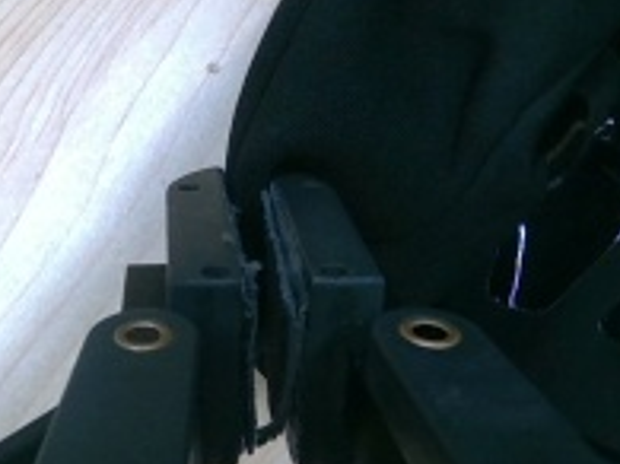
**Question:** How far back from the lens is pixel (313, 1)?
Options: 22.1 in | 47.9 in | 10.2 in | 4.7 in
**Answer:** 4.7 in

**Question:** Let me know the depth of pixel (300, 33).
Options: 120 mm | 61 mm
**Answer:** 120 mm

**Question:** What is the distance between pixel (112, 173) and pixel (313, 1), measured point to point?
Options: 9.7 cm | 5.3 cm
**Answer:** 9.7 cm

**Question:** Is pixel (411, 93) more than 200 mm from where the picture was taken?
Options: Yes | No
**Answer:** No

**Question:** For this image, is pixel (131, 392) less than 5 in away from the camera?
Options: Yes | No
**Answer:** Yes

